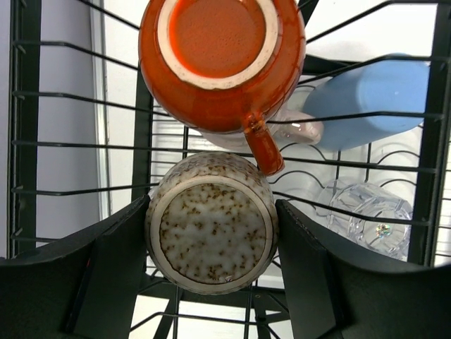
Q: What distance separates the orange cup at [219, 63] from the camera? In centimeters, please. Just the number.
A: 11.6
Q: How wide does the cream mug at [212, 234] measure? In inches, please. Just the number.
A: 2.4
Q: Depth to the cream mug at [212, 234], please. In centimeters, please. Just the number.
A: 12.7
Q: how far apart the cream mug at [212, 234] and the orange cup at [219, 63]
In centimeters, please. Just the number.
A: 7.5
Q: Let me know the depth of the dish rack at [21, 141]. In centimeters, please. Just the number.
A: 13.4
